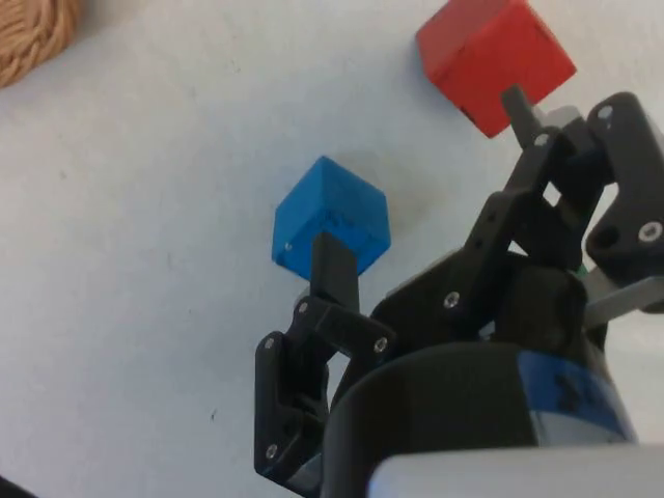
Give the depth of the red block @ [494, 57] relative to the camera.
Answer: Approximately 10.8 inches
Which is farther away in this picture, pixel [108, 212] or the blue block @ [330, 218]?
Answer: Pixel [108, 212]
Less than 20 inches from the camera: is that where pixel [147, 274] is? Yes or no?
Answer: Yes
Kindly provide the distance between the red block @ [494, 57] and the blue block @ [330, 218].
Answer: Approximately 4.5 inches
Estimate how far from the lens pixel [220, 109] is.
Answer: Approximately 13.7 inches
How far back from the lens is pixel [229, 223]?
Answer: Approximately 15.7 inches
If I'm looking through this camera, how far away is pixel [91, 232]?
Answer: Approximately 15.8 inches
